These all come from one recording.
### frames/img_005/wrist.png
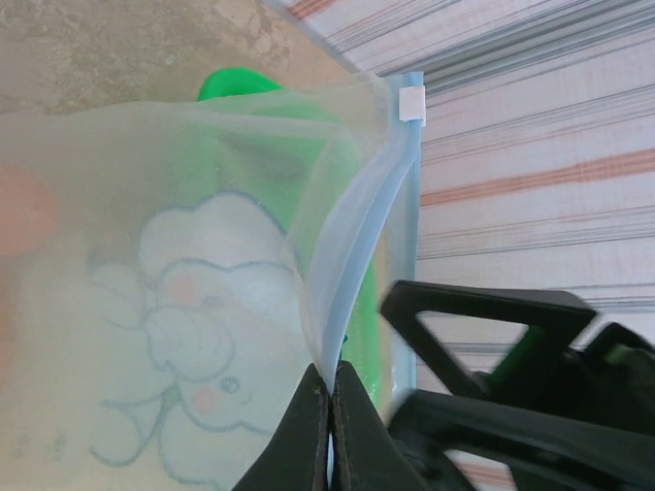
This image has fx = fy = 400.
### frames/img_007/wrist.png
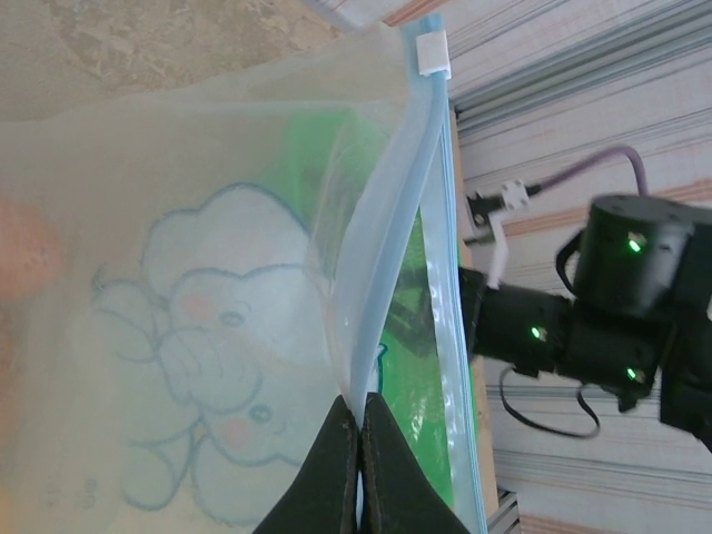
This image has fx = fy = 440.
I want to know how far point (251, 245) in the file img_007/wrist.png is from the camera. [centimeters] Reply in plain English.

36.4 cm.

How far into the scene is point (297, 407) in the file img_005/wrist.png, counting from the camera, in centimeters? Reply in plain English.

7.2 cm, roughly.

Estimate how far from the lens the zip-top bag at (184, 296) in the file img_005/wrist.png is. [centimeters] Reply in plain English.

Somewhere near 34.1 cm.

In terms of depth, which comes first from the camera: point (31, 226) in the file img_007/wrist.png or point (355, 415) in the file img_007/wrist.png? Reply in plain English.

Point (355, 415) in the file img_007/wrist.png is closer.

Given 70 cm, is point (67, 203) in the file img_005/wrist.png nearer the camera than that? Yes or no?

yes

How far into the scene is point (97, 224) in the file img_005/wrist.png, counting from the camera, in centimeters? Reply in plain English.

Its depth is about 31.8 cm.

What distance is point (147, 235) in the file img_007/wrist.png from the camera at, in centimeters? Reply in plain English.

About 34.2 cm from the camera.

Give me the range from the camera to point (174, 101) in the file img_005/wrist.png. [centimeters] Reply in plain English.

That's 40.3 cm.

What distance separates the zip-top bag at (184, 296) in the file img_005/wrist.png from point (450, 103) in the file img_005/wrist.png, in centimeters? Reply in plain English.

~67.8 cm

